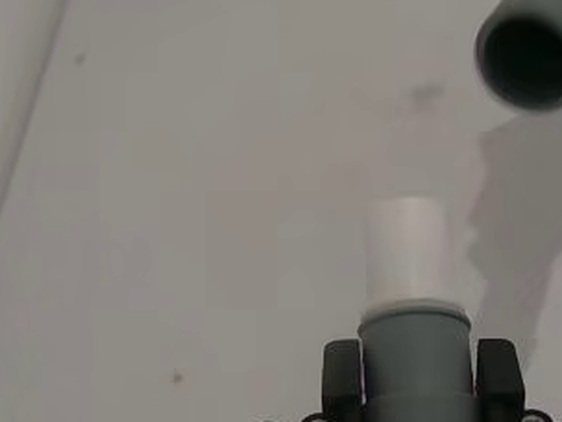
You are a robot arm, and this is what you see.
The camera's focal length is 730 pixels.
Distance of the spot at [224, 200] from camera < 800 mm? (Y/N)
Y.
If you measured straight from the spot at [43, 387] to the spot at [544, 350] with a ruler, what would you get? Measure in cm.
~26.4 cm
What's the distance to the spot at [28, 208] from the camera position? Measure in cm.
About 48.0 cm from the camera.
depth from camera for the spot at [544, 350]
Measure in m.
Around 0.273 m.
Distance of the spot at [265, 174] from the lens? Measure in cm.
39.8 cm or so.
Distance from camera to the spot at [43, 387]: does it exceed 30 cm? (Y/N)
Y.
